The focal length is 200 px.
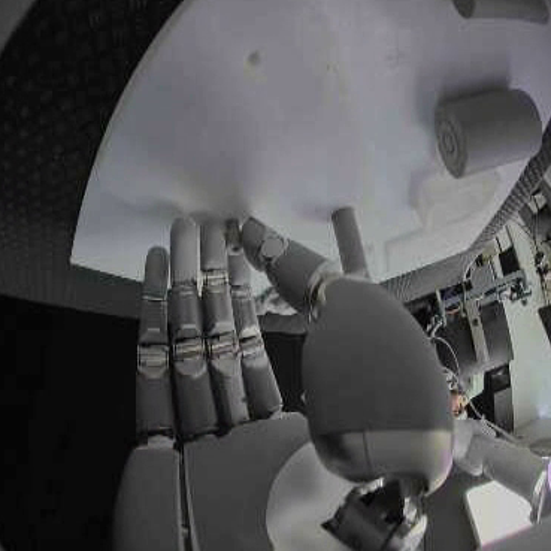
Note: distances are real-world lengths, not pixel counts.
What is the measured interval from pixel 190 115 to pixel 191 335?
7.8cm

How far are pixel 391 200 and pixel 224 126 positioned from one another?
13.4cm

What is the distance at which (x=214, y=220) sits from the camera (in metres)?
0.13

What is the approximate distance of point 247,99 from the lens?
0.07 meters

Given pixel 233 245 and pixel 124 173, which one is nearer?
pixel 124 173

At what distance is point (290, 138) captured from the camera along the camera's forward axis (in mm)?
89

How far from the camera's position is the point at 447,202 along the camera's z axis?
0.14 meters

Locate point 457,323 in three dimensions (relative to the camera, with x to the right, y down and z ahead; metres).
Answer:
(1.182, 0.221, 0.959)

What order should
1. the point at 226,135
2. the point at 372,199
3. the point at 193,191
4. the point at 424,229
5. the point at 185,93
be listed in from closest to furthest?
the point at 185,93
the point at 226,135
the point at 193,191
the point at 372,199
the point at 424,229

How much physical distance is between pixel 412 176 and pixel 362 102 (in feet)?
0.25

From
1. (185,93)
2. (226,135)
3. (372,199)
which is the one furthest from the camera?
(372,199)

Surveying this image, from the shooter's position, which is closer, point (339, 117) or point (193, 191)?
point (339, 117)

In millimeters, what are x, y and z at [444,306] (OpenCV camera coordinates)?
(1032, 131, 959)

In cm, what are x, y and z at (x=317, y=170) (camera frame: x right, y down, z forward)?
(2.4, -4.9, 11.1)

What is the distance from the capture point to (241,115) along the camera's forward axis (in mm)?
74

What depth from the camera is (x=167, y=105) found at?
0.201 feet

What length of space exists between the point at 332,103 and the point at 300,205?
2.52 inches

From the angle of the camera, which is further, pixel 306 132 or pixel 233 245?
pixel 233 245

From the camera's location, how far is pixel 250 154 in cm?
9.3

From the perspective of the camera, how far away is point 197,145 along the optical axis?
0.267 feet

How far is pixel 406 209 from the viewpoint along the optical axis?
0.16m

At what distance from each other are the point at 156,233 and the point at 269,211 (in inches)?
3.17

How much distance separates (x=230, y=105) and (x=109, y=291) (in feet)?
0.79
